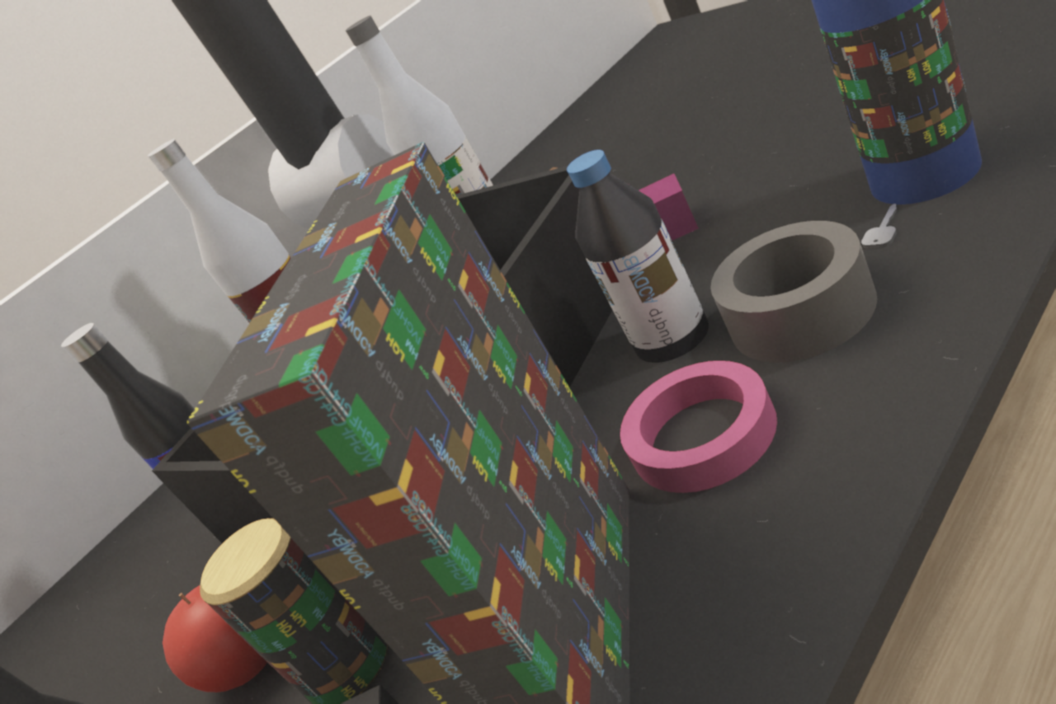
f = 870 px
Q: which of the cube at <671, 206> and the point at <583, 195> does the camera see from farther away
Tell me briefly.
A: the cube at <671, 206>
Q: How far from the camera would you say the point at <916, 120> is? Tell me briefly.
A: 669 millimeters.
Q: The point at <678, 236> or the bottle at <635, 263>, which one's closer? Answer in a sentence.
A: The bottle at <635, 263> is closest.
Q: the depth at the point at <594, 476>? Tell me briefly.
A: Estimated at 545 millimeters.
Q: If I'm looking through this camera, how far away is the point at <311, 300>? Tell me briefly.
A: Around 355 millimeters.
